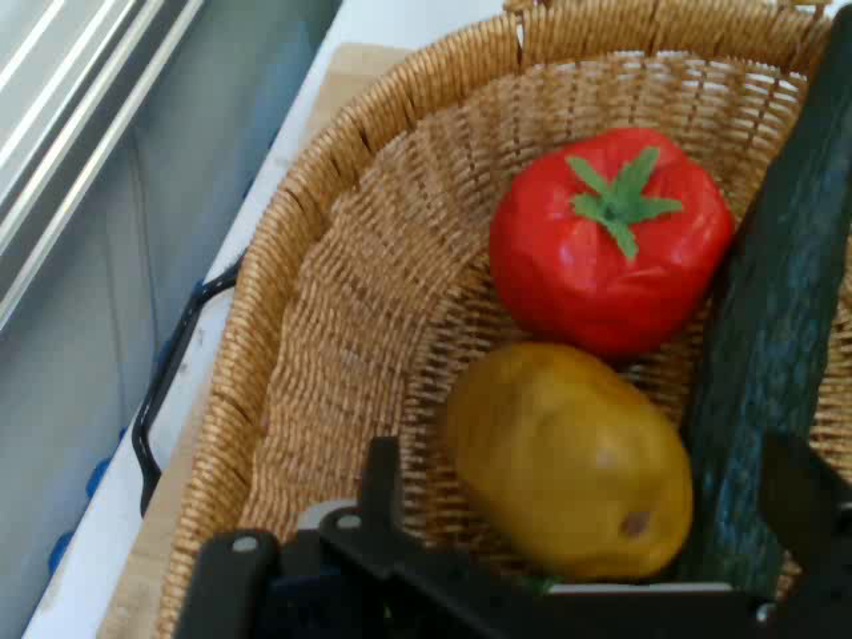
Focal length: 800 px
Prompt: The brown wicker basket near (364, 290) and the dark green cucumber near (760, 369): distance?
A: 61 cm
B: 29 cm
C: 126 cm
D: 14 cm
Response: D: 14 cm

